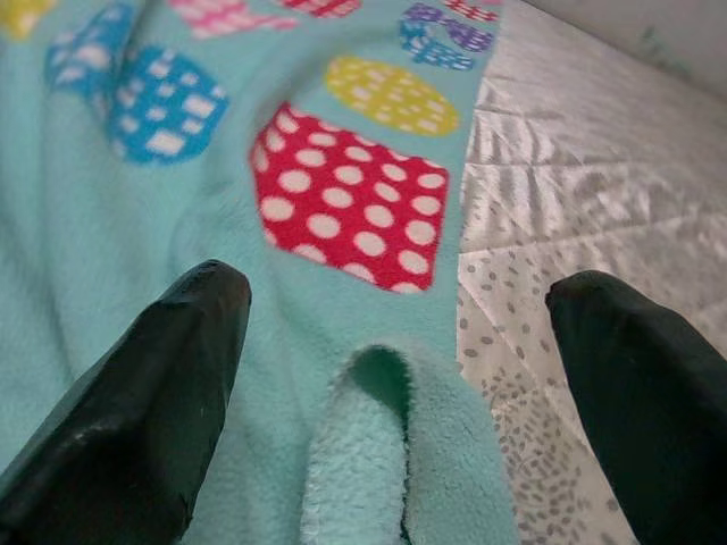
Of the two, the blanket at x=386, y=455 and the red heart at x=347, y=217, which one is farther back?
the red heart
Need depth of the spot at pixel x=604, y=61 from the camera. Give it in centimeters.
96.0 cm
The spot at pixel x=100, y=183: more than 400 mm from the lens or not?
nope
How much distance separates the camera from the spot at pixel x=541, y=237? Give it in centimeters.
36.1 cm
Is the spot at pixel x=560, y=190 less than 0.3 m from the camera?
nope
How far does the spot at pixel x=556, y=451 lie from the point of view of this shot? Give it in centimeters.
22.0 cm
